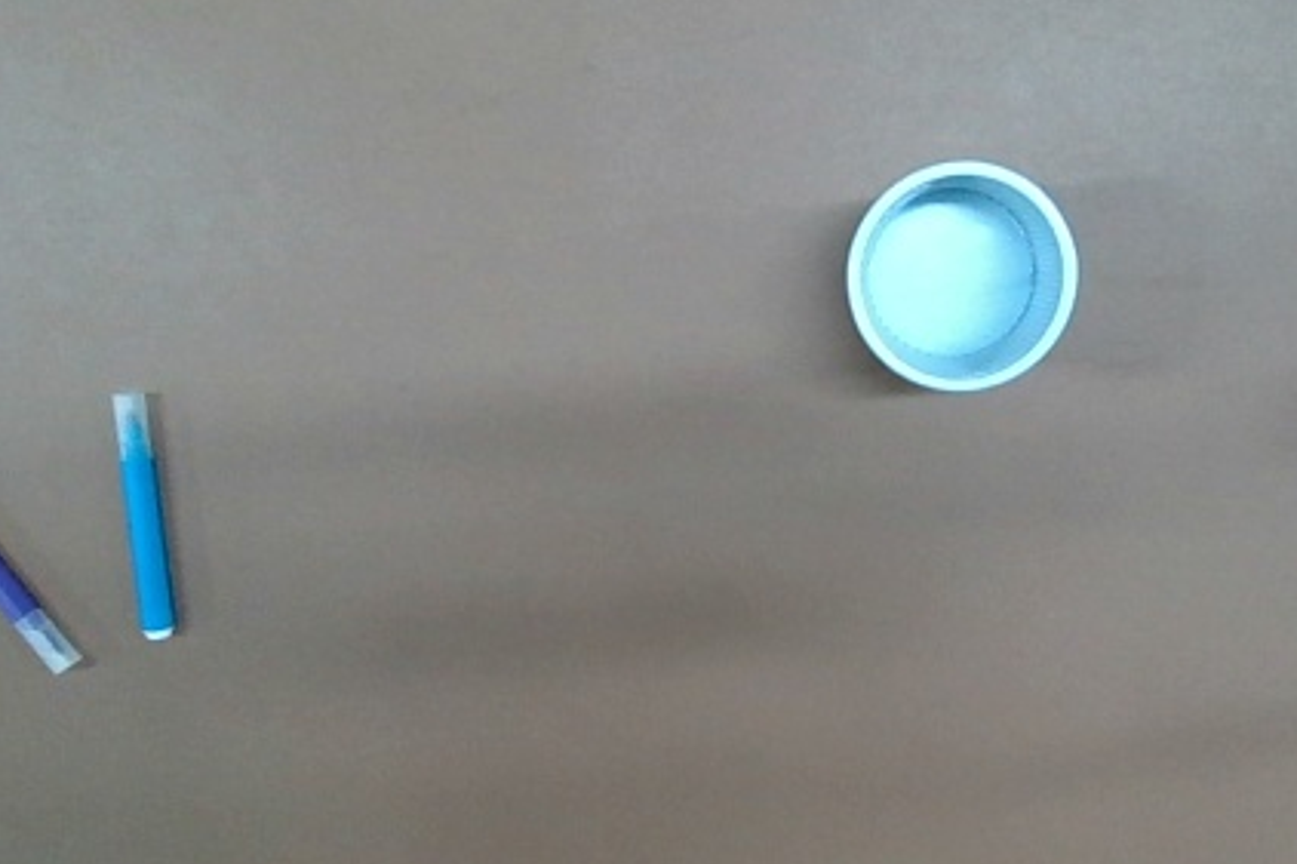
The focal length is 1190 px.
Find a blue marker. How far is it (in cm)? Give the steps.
Position in the image: (149, 515)
Edge pixels: (130, 396), (160, 637)
Size in pixels = sqrt((160 - 130)^2 + (637 - 396)^2) = 243 px
True size: about 12.8 cm
Depth = focal length * true size / size in pixels = 1190 * 12.8 / 243 = 62.7 cm
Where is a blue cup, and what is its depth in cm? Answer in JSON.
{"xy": [963, 275], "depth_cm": 55.9}
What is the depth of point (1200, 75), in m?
0.532
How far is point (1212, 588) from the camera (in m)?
0.589
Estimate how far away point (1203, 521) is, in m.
0.582
